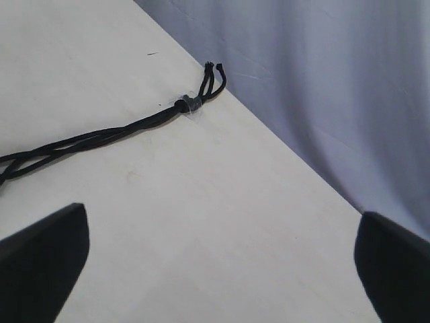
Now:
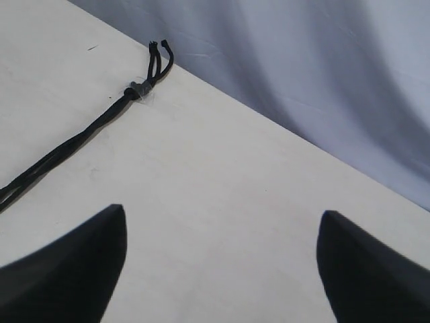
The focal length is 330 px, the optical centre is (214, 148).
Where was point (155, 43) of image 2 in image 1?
[211, 64]
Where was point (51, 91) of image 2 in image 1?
[105, 84]
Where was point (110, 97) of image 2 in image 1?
[160, 105]
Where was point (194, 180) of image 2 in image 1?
[227, 208]
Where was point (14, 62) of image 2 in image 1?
[76, 47]
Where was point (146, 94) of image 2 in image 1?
[195, 110]
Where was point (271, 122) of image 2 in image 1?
[309, 168]
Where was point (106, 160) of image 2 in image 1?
[144, 165]
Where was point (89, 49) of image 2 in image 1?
[149, 54]
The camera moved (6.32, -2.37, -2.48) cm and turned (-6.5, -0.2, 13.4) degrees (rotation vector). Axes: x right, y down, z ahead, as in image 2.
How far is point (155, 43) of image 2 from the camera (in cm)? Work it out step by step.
Same point in image 1: (211, 64)
Lens distortion: small
Corrected for the turn = (211, 64) rotated by (6.5, 0.2, -13.4) degrees = (188, 26)
Shift in x = 188 - 155 = 33 px
Pixels from centre = 188 - 214 = -26 px
Depth = (focal length * move right - pixels from centre * move ahead) / shift = (330 * 6.32 - (-26) * (-2.48)) / 33 = (2085.6 - 64.48) / 33 = 2021.12 / 33 = 61.2 cm
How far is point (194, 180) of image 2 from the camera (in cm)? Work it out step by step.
Same point in image 1: (227, 208)
Lens distortion: small
Corrected for the turn = (227, 208) rotated by (6.5, 0.2, -13.4) degrees = (237, 166)
Shift in x = 237 - 194 = 43 px
Pixels from centre = 237 - 214 = 23 px
Depth = (focal length * move right - pixels from centre * move ahead) / shift = (330 * 6.32 - 23 * (-2.48)) / 43 = (2085.6 - (-57.04)) / 43 = 2142.64 / 43 = 49.8 cm
